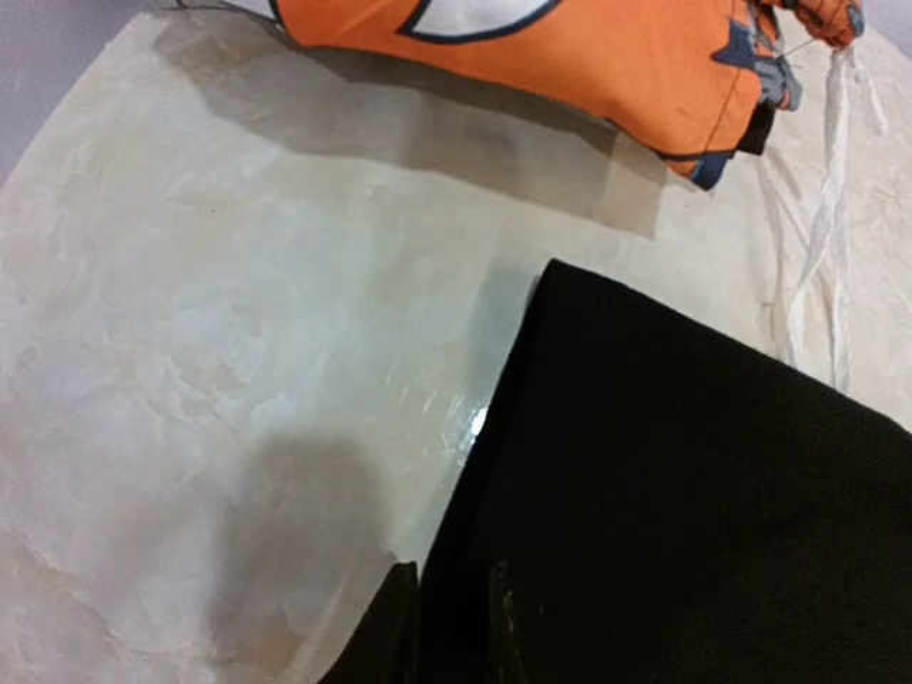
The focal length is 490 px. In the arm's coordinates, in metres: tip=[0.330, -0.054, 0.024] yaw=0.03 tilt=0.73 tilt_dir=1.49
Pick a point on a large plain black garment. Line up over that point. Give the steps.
Large plain black garment: pixel (676, 512)
Going straight down, the gripper lands at: (447, 571)
Error right in the picture ≈ 0.062 m
Error up in the picture ≈ 0.011 m
Picture right, in the arm's axes = (cos(yaw), sin(yaw)) = (cos(0.03), sin(0.03)) = (1.000, 0.030)
Picture up, in the arm's axes = (-sin(yaw), cos(yaw)) = (-0.030, 1.000)
Move = error right * picture right + error up * picture up = 0.062 * (1.000, 0.030) + 0.011 * (-0.030, 1.000) = (0.062, 0.013) m
Target = tip + move = (0.330, -0.054) + (0.062, 0.013) = (0.392, -0.041) m
Distance to move = sqrt(0.062^2 + 0.013^2) = 0.063 m
Lined up to begin with (within 0.02 m)? 0.063 >= 0.02, so no
